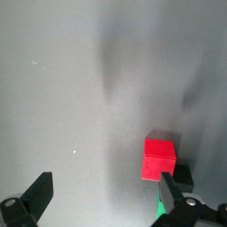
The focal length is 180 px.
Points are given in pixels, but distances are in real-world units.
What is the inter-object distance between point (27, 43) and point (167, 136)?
7.71 inches

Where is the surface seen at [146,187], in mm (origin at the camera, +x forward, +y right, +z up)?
(260, 48, -105)

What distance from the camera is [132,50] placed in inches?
7.39

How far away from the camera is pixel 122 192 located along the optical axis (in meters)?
0.28

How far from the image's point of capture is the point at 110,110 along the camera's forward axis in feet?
0.73

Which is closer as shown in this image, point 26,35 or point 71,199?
point 26,35

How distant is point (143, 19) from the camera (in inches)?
6.84

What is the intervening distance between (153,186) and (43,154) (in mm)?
167

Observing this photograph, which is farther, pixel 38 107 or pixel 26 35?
pixel 38 107

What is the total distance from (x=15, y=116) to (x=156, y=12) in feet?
0.72

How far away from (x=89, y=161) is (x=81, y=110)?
0.08 metres

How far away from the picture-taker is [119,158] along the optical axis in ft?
0.81

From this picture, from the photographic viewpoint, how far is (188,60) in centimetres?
18.1

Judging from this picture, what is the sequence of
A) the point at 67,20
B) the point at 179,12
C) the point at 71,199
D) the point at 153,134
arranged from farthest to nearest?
the point at 71,199
the point at 153,134
the point at 67,20
the point at 179,12

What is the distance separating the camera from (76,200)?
0.995 ft

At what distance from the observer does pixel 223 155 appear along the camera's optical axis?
21.6 centimetres

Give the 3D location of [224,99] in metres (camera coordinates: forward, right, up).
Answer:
(0.189, 0.116, 0.015)
